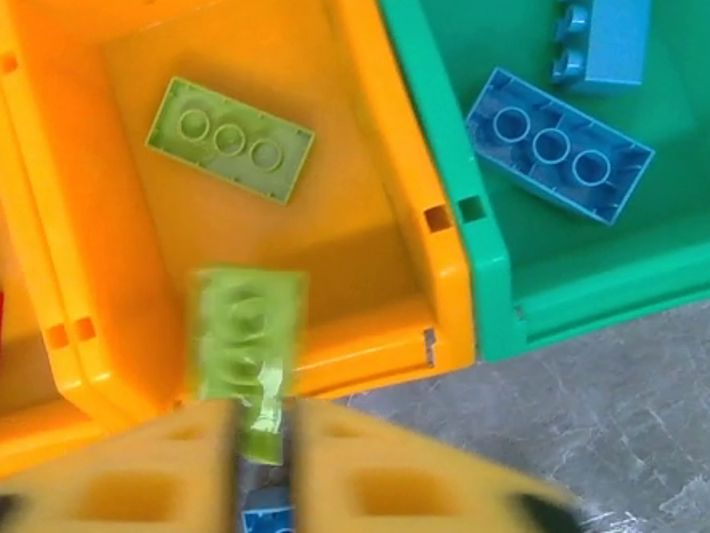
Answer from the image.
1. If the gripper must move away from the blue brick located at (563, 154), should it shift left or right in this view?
left
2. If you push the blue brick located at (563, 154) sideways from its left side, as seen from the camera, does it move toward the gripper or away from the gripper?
away from the gripper
